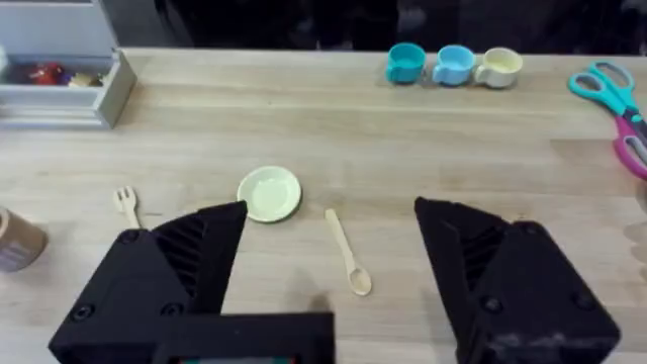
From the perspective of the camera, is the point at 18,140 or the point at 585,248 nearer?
the point at 585,248

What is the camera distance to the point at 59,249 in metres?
0.44

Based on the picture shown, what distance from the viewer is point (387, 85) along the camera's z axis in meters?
0.58

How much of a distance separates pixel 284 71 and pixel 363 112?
5.99 inches

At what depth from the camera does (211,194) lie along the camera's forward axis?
478 millimetres

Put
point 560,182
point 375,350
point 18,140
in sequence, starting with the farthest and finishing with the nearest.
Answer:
point 18,140, point 560,182, point 375,350

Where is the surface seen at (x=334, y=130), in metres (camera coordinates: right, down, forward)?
(0.009, -0.066, 0.531)

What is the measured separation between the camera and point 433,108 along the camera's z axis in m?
0.55

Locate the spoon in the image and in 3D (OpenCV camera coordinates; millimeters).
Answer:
(348, 252), at (23, 88, 430)

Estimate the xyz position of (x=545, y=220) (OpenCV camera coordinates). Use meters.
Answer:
(0.268, 0.055, 0.455)

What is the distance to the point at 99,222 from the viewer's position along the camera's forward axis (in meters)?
0.46

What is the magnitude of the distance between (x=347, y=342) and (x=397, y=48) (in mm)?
426

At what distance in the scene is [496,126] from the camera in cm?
53.3

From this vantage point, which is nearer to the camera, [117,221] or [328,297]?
[328,297]

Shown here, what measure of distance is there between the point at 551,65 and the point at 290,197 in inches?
18.97

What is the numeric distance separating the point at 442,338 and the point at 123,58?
580 millimetres

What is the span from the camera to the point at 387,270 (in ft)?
1.39

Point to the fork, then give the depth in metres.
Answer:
(127, 202), 0.472 metres

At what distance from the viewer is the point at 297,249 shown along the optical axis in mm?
438
